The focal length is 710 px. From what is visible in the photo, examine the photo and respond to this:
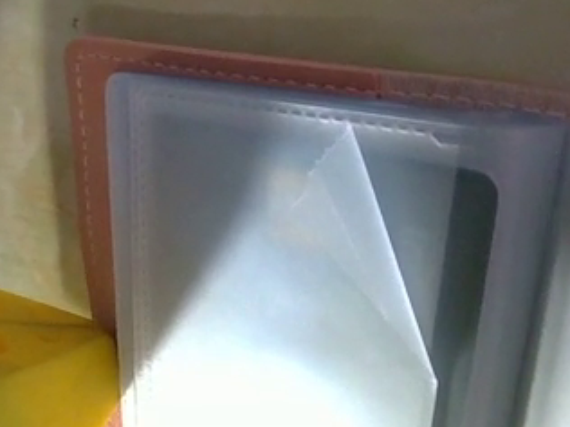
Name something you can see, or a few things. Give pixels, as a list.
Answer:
- clear sleeves (249,256)

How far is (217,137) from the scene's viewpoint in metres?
0.108

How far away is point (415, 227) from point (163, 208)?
0.141 feet

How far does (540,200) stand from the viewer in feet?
0.297

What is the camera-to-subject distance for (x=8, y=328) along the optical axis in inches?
4.99

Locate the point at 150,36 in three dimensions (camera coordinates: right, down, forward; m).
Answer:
(-0.023, -0.030, 0.119)

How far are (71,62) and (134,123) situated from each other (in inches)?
1.04

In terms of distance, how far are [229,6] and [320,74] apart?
1.9 cm

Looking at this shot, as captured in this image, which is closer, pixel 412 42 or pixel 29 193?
pixel 412 42

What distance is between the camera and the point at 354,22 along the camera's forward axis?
100 millimetres

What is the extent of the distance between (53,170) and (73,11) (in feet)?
0.110

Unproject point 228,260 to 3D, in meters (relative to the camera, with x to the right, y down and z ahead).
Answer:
(-0.009, 0.008, 0.114)

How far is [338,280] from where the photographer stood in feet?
0.348

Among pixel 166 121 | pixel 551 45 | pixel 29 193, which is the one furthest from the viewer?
pixel 29 193

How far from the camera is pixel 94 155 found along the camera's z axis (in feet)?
0.441

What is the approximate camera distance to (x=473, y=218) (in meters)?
0.093

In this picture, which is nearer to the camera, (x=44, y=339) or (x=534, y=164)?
(x=534, y=164)

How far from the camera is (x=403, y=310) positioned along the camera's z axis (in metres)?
0.103
